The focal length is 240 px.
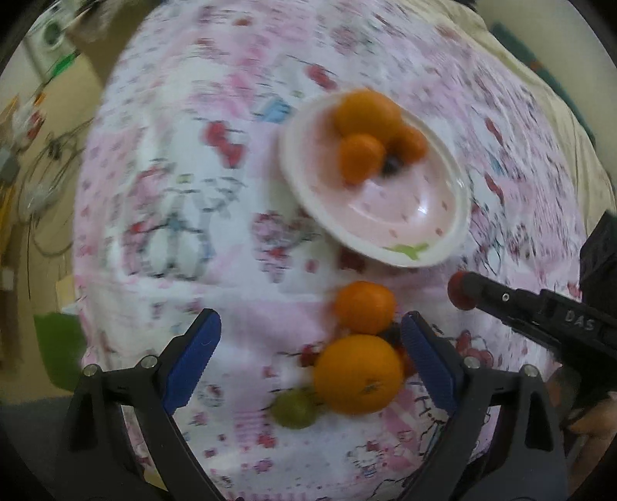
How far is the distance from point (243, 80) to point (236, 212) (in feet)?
0.497

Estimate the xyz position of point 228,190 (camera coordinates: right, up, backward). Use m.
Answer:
(-0.061, 0.043, -0.166)

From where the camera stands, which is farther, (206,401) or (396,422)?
(396,422)

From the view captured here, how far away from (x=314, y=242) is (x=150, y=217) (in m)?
0.126

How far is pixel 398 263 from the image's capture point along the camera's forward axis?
0.166 metres

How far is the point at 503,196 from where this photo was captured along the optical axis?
24.0 centimetres

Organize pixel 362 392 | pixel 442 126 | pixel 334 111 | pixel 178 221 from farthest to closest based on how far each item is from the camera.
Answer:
pixel 442 126
pixel 334 111
pixel 178 221
pixel 362 392

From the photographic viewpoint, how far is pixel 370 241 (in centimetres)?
18.7

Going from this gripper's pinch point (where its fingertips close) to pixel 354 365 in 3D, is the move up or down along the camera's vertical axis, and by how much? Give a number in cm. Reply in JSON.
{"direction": "down", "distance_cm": 3.7}

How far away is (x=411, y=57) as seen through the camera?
300 millimetres

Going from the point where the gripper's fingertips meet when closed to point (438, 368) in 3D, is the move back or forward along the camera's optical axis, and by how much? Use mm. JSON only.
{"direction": "back", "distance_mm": 62}

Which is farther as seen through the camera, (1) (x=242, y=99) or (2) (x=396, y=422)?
(1) (x=242, y=99)

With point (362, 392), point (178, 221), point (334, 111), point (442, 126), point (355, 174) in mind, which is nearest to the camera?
point (362, 392)

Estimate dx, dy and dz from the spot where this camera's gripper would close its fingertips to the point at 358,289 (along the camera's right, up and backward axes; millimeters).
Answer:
(34, 6, -30)

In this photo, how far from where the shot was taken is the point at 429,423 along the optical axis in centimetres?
14.3

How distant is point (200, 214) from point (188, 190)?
0.021 m

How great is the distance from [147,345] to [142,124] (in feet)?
0.661

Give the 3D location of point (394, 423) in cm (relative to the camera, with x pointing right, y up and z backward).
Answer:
(6.9, -14.4, -14.6)

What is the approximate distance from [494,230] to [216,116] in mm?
319

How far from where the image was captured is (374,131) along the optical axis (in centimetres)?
19.0

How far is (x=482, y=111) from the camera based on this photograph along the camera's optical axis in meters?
0.292

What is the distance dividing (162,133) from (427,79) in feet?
1.233

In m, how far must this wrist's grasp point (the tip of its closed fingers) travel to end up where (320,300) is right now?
0.043

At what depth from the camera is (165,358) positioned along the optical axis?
68mm

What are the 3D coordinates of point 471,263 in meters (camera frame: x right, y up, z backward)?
(0.169, -0.016, -0.208)

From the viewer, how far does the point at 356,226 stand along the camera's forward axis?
7.61 inches

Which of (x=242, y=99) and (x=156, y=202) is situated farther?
(x=242, y=99)
